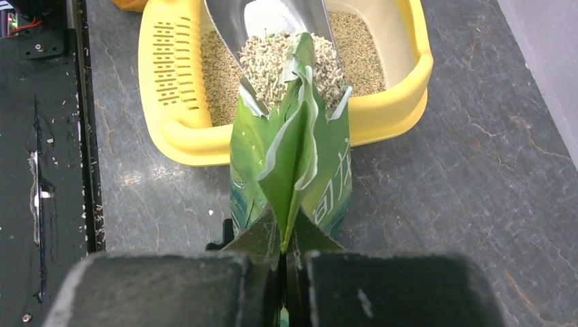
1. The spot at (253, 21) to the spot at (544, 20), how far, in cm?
50.3 centimetres
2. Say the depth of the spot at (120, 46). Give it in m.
0.479 metres
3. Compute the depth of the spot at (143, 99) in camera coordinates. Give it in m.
0.364 metres
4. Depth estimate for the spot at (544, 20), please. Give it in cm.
46.0 centimetres
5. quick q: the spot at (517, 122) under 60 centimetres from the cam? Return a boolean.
True
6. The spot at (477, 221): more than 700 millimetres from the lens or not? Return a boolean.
False
